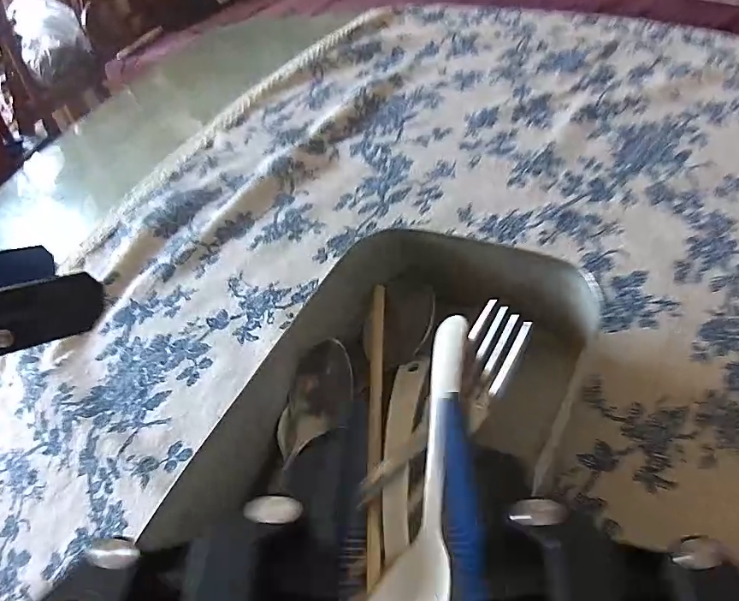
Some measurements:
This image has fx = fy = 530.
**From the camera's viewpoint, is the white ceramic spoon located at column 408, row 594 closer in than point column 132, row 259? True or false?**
True

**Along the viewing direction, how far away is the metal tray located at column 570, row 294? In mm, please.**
I'd estimate 218 mm.

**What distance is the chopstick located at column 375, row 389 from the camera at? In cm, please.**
About 24.1 cm.

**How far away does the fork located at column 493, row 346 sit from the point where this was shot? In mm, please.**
Close to 208 mm.

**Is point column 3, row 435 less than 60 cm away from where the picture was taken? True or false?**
True

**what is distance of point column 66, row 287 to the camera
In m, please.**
I'd estimate 0.141 m.

